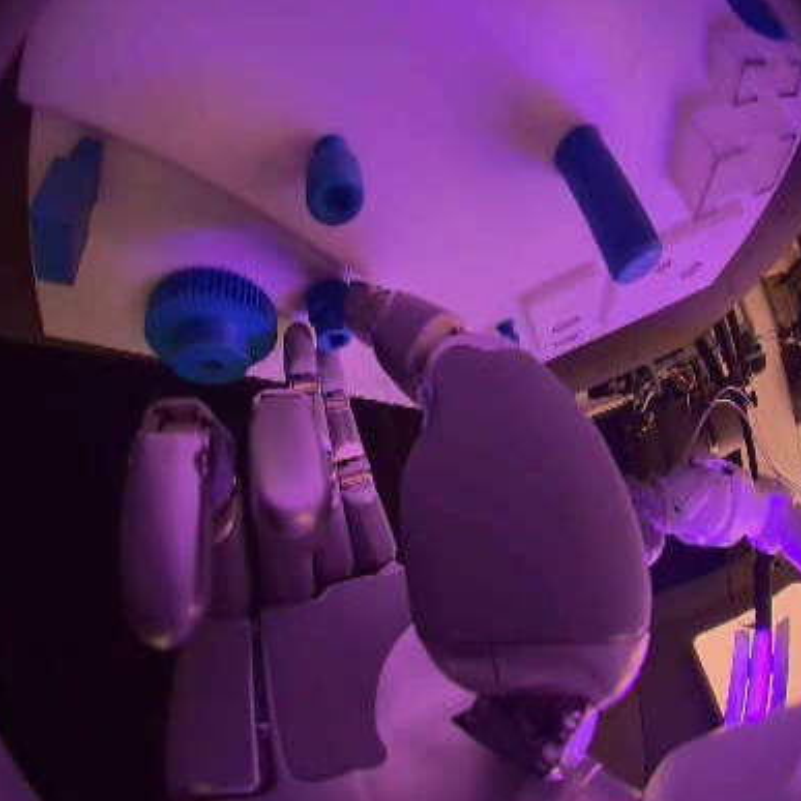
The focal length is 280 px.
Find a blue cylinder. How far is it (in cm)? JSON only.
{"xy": [336, 193], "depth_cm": 5.3}
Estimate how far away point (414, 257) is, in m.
0.10
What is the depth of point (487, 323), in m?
0.18
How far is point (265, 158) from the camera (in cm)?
5.1
